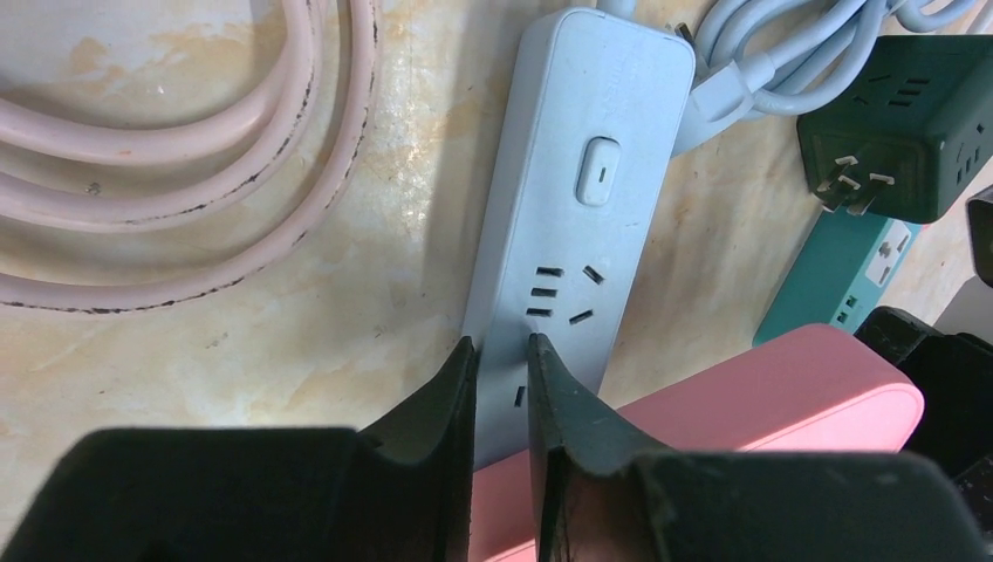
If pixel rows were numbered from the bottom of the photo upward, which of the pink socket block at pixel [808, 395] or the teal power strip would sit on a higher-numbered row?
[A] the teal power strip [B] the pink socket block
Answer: A
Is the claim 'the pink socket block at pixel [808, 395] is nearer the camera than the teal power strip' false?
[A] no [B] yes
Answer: A
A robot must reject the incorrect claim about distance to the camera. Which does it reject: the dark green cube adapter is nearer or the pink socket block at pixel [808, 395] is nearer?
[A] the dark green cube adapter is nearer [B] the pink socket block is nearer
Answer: A
